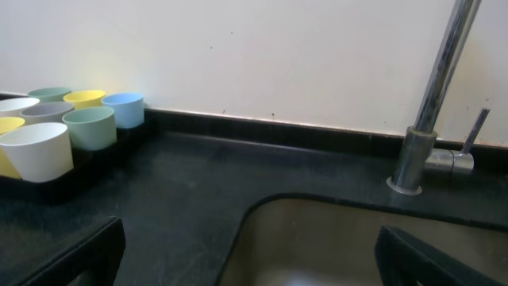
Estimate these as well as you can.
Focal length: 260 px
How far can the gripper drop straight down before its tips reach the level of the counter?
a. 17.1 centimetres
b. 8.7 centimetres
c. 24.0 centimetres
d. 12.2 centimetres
a
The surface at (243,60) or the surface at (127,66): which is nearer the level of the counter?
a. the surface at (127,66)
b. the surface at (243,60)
a
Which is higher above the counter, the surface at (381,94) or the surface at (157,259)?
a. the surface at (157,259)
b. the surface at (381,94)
b
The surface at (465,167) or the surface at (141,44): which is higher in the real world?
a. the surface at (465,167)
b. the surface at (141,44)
b
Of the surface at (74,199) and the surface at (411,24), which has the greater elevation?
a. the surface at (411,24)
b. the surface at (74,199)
a
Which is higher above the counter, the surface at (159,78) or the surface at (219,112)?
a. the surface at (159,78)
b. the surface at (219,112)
a
